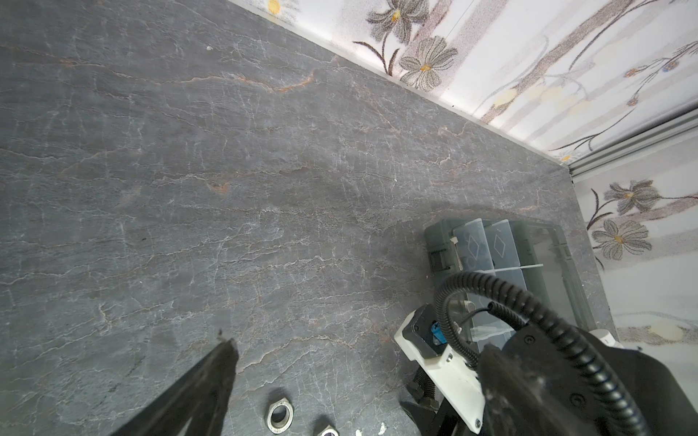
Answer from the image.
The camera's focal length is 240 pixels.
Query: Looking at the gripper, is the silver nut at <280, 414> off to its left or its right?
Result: left
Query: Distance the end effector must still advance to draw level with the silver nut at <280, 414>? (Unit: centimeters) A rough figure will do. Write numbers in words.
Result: six centimetres
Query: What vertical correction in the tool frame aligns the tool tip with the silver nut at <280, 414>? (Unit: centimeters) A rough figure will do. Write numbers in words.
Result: down seventeen centimetres
